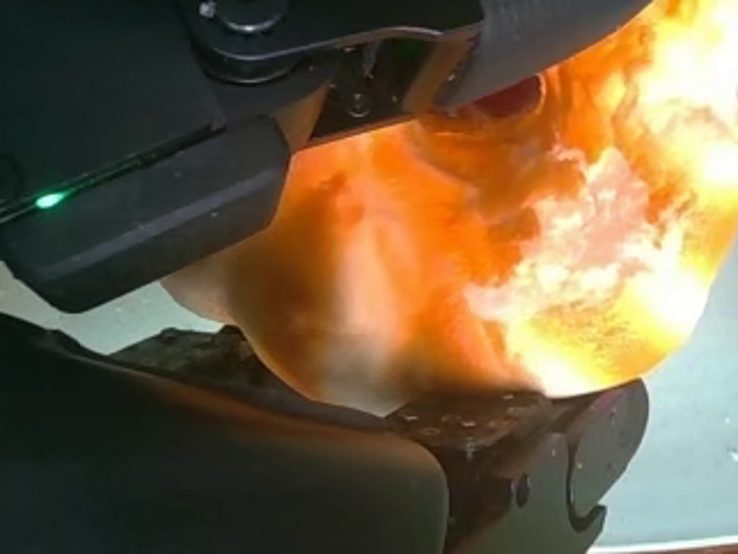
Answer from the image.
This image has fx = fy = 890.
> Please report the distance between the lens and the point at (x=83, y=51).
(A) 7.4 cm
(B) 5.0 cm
(A) 7.4 cm
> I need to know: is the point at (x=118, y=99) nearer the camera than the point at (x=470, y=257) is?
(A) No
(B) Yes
(B) Yes
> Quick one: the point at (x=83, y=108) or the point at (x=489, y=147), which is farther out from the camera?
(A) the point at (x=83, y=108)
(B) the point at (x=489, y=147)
(B) the point at (x=489, y=147)
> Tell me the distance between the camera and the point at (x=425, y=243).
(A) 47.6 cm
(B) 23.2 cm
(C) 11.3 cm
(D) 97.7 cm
(C) 11.3 cm
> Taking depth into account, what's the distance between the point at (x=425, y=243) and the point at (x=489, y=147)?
1.5 cm.
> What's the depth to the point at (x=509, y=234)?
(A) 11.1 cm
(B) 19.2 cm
(A) 11.1 cm
